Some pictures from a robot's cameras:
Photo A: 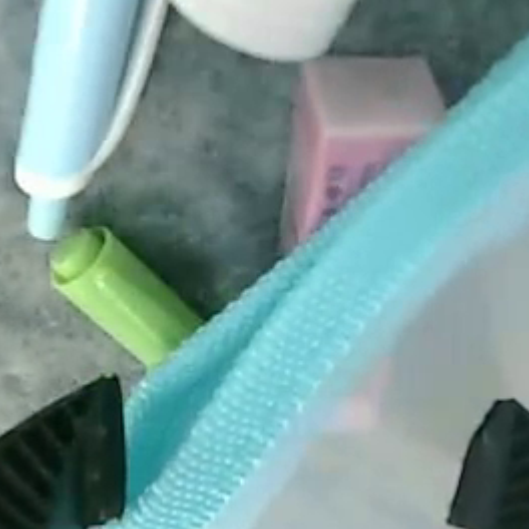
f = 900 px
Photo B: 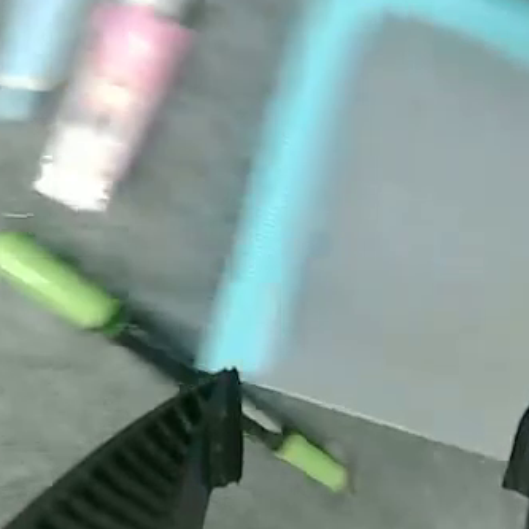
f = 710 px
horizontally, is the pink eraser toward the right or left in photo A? right
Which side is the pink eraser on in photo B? left
